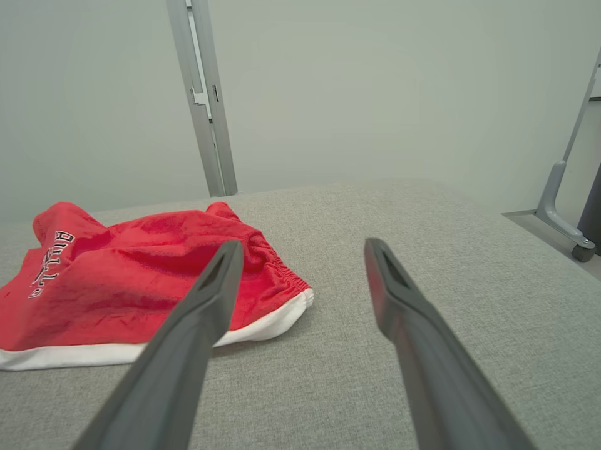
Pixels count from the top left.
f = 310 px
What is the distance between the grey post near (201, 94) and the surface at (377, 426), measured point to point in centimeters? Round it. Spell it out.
Sixty-nine centimetres
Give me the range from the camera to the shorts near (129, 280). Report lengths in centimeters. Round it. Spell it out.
Twenty-three centimetres
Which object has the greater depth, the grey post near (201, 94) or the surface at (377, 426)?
The grey post near (201, 94)
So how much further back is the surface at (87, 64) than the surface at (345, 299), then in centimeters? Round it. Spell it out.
Thirty-three centimetres
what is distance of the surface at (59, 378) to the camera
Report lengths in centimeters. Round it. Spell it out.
Twenty-one centimetres
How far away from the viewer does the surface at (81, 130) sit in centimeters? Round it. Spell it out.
Sixty-six centimetres
